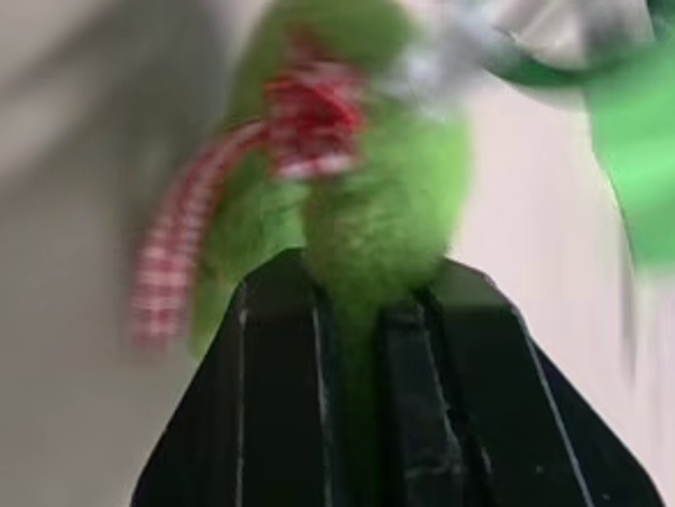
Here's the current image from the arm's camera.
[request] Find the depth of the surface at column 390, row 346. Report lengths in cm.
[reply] 7.4 cm
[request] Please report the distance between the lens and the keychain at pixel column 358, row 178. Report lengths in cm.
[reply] 8.2 cm
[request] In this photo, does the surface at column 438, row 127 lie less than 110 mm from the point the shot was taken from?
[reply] yes
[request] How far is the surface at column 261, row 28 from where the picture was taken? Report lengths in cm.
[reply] 9.9 cm
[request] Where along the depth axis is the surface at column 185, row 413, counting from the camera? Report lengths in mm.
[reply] 69 mm
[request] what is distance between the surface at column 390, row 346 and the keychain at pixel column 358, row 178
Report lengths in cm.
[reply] 1.6 cm
